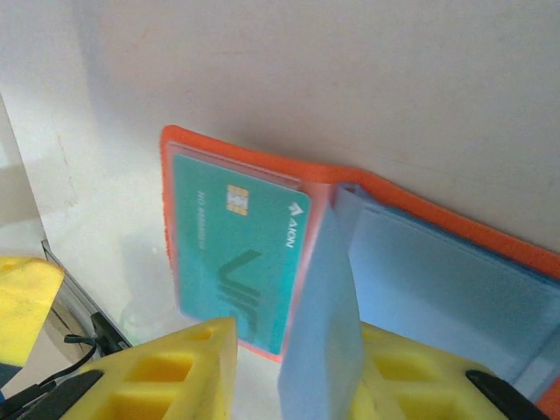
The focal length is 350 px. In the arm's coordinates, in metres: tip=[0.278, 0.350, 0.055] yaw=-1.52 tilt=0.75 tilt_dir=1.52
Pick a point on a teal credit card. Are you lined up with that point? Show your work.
Teal credit card: at (240, 222)
Where the gripper would land if lowered vertically: (325, 300)
Error right in the picture: about -0.039 m
Error up in the picture: about 0.014 m
Picture right, in the arm's axes = (cos(yaw), sin(yaw)) = (cos(-1.52), sin(-1.52)) = (0.051, -0.999)
Picture up, in the arm's axes = (-sin(yaw), cos(yaw)) = (0.999, 0.051)
Move = error right * picture right + error up * picture up = -0.039 * (0.051, -0.999) + 0.014 * (0.999, 0.051) = (0.012, 0.040) m
Target = tip + move = (0.278, 0.350) + (0.012, 0.040) = (0.290, 0.390) m
Length of the move = sqrt(0.012^2 + 0.040^2) = 0.042 m
Lined up (within 0.02 m)? 0.042 >= 0.02, so no
